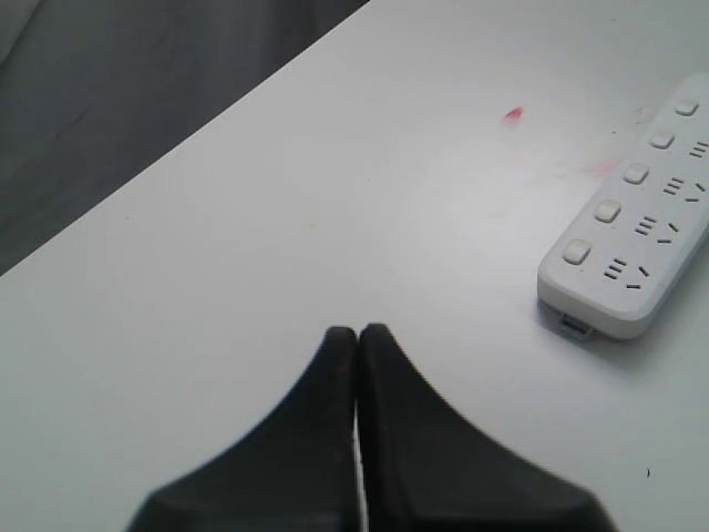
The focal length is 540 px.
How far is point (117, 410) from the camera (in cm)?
40.6
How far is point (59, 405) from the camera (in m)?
0.42
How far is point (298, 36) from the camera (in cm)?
123.8
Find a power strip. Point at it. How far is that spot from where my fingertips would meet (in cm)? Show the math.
Where the fingertips would meet: at (360, 386), depth: about 12.0 cm
Power strip: at (634, 233), depth: about 36.3 cm
Forward = object depth - fingertip depth = 36.3 - 12.0 = 24.3 cm
Right of the fingertips: about 18.4 cm
Down from the fingertips: about -3.7 cm
Straight-line distance = sqrt(forward^2 + right^2 + down^2) = sqrt(24.3^2 + 18.4^2 + (-3.7)^2) = 30.7 cm
